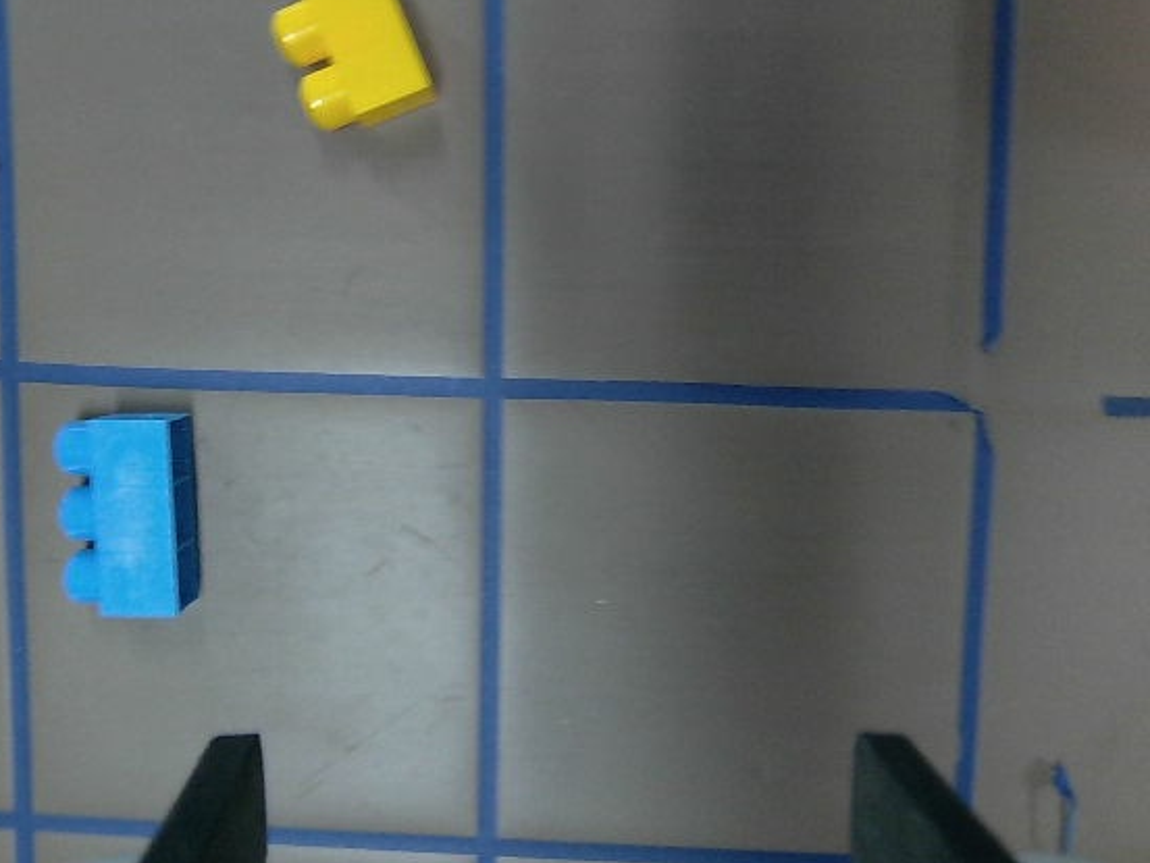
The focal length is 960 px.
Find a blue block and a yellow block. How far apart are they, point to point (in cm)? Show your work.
Blue block: pixel (136, 508), depth ≈ 45.2 cm
Yellow block: pixel (348, 23), depth ≈ 42.8 cm
Gap in the image plane ≈ 24.1 cm
Depth gap = 45.2 − 42.8 = 2.4 cm
Straight-line distance = √(gap in the image plane² + depth gap²) = √(24.1² + 2.4²) = 24.2 cm
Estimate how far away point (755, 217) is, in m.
0.46
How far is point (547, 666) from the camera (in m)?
0.49
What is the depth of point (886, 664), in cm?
48.3
